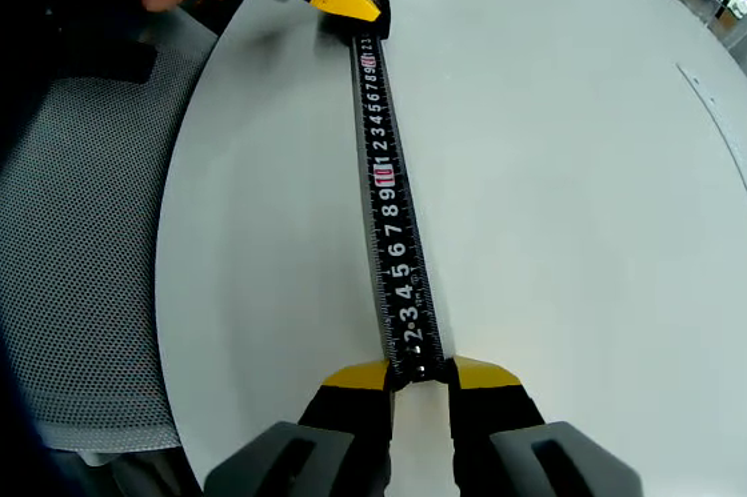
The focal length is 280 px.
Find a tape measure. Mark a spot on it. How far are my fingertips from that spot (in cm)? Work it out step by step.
Where the fingertips would meet: pixel (422, 356), depth ~ 12.5 cm
Tape measure: pixel (400, 283), depth ~ 12.1 cm
Forward = object depth - fingertip depth = 12.1 - 12.5 = -0.4 cm
Right of the fingertips ~ -1.0 cm
Down from the fingertips ~ -3.8 cm
Total distance = sqrt(forward**2 + right**2 + down**2) = sqrt((-0.4)**2 + (-1.0)**2 + (-3.8)**2) = 3.9 cm
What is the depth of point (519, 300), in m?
0.133
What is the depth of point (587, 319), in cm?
12.8
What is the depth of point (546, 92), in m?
0.175
